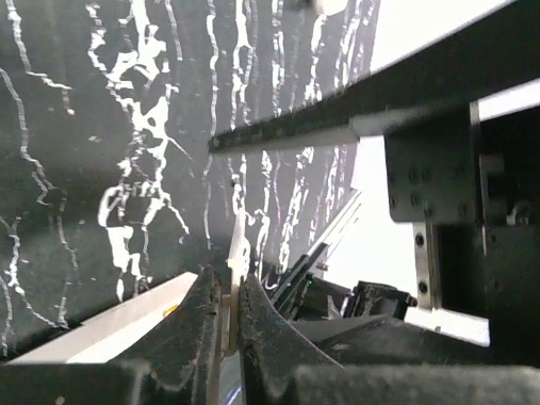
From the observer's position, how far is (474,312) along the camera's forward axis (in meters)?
0.18

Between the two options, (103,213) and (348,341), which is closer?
(348,341)

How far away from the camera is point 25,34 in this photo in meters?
0.16

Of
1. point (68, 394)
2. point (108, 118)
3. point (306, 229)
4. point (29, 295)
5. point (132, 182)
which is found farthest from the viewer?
point (306, 229)

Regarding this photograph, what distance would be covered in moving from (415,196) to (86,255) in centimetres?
15.1

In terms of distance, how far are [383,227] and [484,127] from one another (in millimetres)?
681

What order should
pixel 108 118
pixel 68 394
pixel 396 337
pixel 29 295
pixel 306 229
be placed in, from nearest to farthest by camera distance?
pixel 68 394 → pixel 396 337 → pixel 29 295 → pixel 108 118 → pixel 306 229

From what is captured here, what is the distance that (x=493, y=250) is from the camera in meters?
0.16

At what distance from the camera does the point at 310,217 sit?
57.7 cm

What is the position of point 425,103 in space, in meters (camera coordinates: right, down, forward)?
(0.047, -0.030, 0.143)

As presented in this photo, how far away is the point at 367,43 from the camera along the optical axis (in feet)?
2.05

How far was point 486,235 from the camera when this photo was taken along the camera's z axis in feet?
0.52

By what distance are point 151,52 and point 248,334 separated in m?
0.18

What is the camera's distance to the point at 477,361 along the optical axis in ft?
0.44

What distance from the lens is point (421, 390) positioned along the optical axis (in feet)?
0.11

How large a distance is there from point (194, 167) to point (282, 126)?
0.14 metres

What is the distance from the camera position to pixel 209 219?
1.068ft

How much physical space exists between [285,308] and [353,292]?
9.5 cm

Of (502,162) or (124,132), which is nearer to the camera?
(502,162)

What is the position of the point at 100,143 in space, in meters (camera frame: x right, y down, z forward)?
(-0.078, -0.027, 0.207)

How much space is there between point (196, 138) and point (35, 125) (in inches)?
4.73

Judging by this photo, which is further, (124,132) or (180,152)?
(180,152)

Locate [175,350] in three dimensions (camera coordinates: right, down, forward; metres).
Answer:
(-0.017, 0.026, 0.080)
